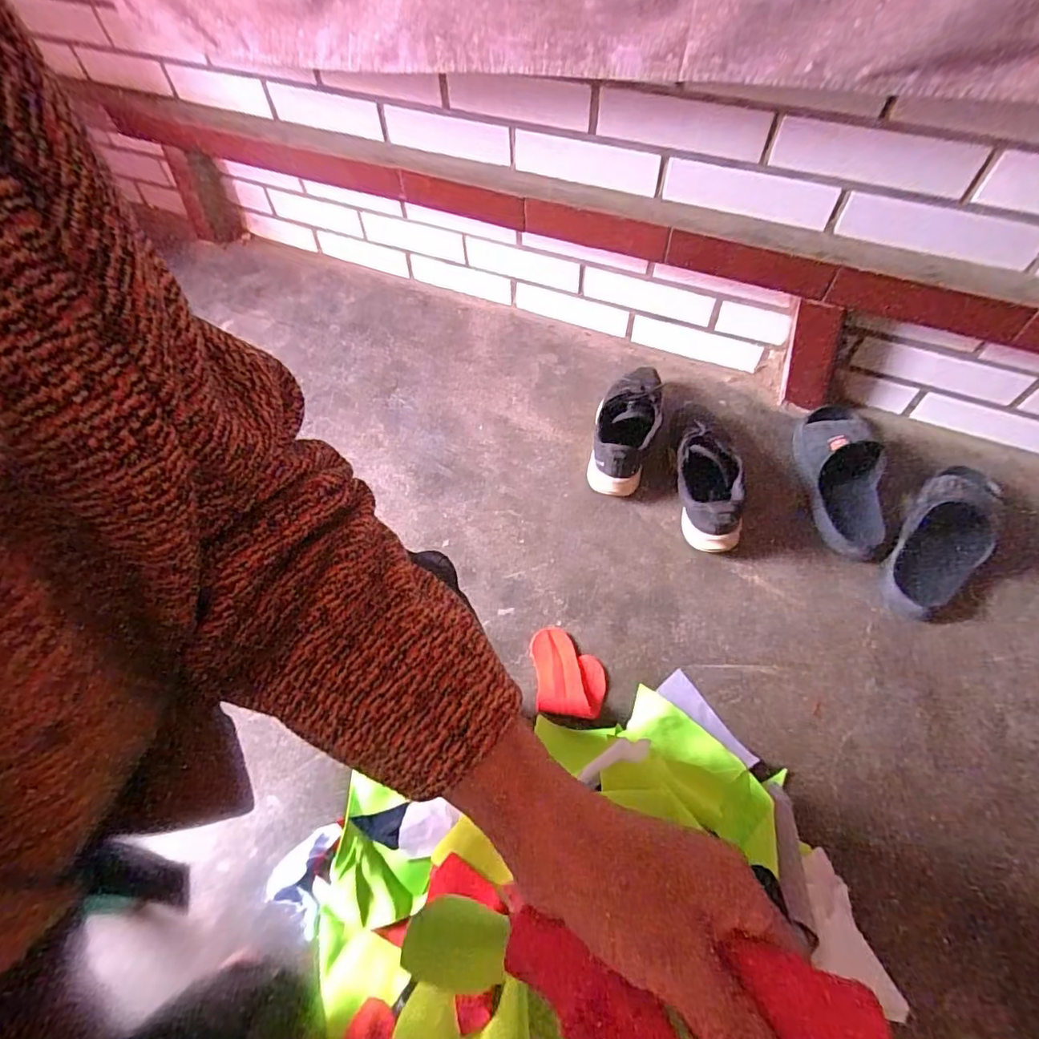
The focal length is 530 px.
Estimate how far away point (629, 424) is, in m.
0.827
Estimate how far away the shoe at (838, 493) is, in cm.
82.6
